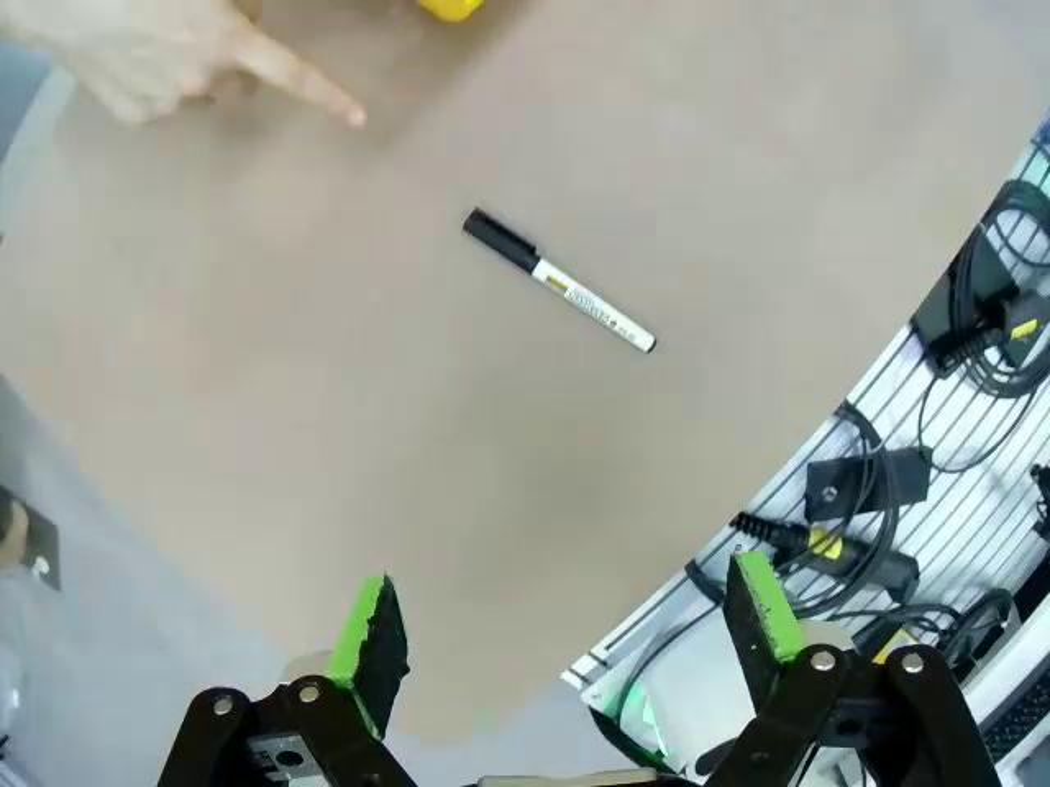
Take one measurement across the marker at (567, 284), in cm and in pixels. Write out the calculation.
Real span ≈ 14.1 cm
Edges: (468, 217), (655, 344)
Apparent span = √((655 − 468)² + (344 − 217)²) = 226 px
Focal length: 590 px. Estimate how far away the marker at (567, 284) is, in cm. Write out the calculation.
Depth = focal length × real span ÷ apparent span = 590 × 14.1 ÷ 226 = 36.8 cm
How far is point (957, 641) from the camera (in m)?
0.555
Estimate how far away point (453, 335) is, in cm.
37.1
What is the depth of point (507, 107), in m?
0.331
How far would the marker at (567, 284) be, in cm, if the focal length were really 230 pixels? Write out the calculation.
Depth = focal length × real span ÷ apparent span = 230 × 14.1 ÷ 226 = 14.3 cm
